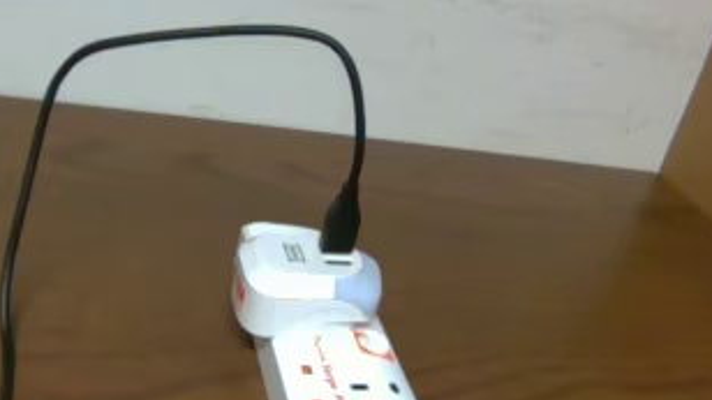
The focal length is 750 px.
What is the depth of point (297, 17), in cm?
59.3
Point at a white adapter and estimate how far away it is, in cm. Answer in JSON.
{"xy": [301, 285], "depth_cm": 33.7}
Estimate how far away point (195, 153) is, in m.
0.56
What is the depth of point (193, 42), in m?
0.59
